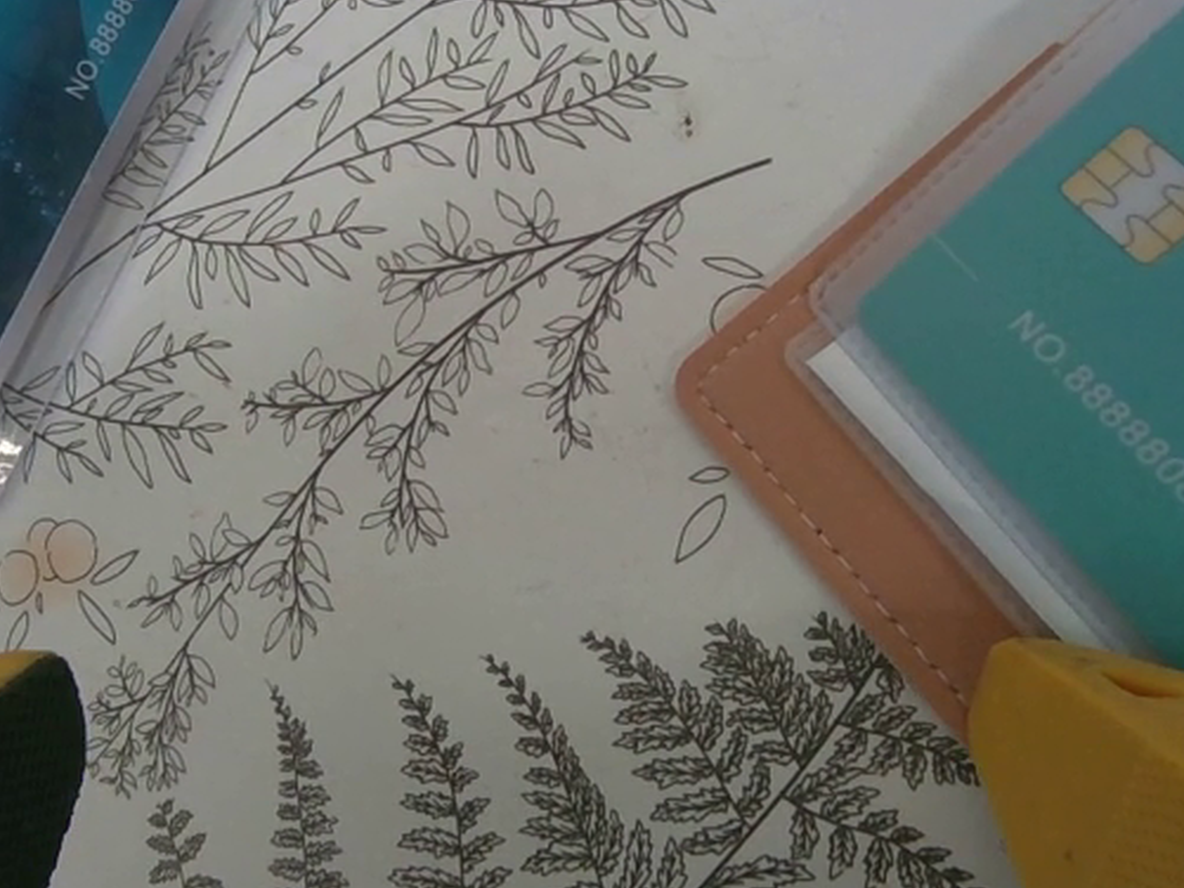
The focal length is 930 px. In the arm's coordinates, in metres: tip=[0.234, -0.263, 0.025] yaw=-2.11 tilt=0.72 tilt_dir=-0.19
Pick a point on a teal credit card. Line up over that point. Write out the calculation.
Teal credit card: pixel (1078, 324)
Spot straight below the gripper: (571, 672)
Error right in the picture ≈ 0.056 m
Error up in the picture ≈ 0.035 m
Picture right, in the arm's axes = (cos(yaw), sin(yaw)) = (cos(-2.11), sin(-2.11)) = (-0.513, -0.858)
Picture up, in the arm's axes = (-sin(yaw), cos(yaw)) = (0.858, -0.513)
Move = error right × picture right + error up × picture up = 0.056 × (-0.513, -0.858) + 0.035 × (0.858, -0.513) = (0.001, -0.066) m
New position = tip + move = (0.234, -0.263) + (0.001, -0.066) = (0.235, -0.329) m
Distance to move = √(0.001² + (-0.066)²) = 0.066 m
Already lined up (within 0.02 m)? 0.066 ≥ 0.02, so no
